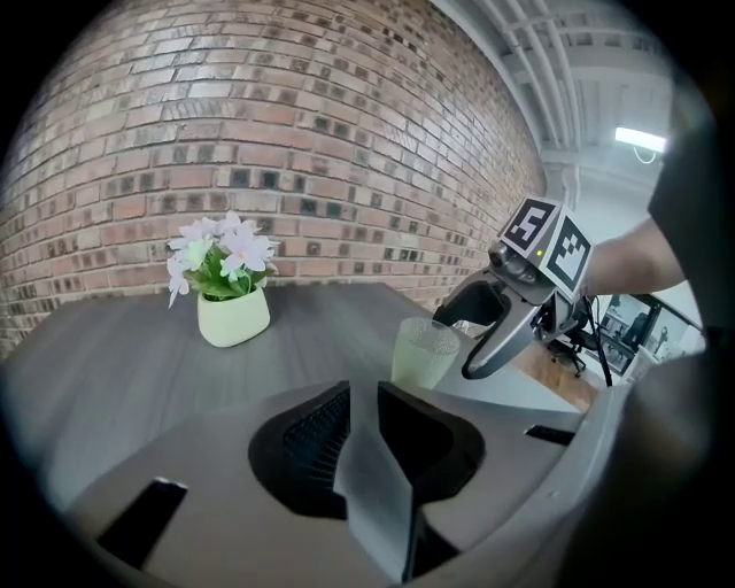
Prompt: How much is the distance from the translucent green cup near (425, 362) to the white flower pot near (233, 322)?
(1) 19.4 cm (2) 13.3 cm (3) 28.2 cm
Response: 3

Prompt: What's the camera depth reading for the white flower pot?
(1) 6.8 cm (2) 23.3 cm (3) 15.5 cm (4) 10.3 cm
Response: 2

